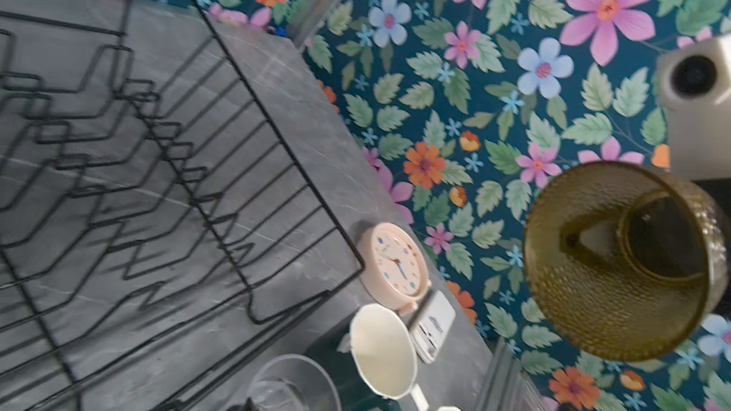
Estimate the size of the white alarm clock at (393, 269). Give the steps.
Physical size ≈ 12.9 cm
Opposite edges: (369, 229), (416, 308)
Apparent size = √((416 - 369)² + (308 - 229)²) = 92 px
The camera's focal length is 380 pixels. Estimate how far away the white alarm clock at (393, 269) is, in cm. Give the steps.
Depth = focal length × physical size / apparent size = 380 × 12.9 / 92 = 53.3 cm
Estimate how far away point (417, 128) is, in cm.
75.2
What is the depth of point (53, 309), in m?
0.27
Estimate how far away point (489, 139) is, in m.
0.70
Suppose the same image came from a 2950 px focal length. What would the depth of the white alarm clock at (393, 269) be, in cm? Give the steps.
Depth = focal length × physical size / apparent size = 2950 × 12.9 / 92 = 413.6 cm
